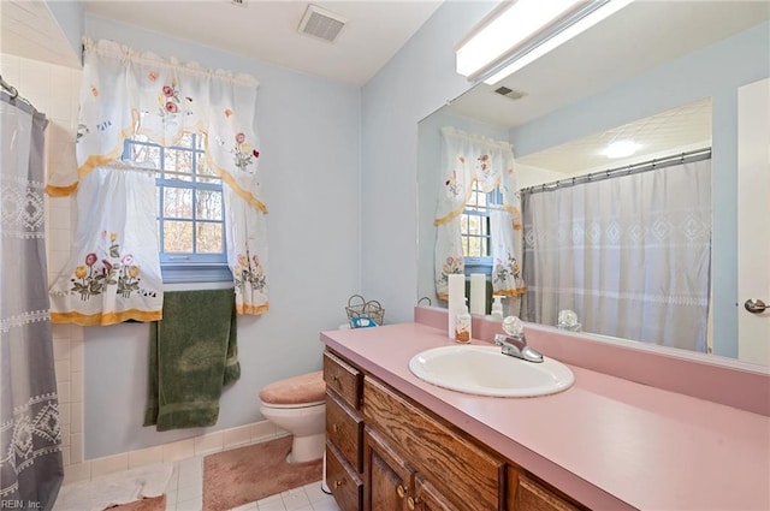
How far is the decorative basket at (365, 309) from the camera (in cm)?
222.1
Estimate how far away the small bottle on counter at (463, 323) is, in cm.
135.8
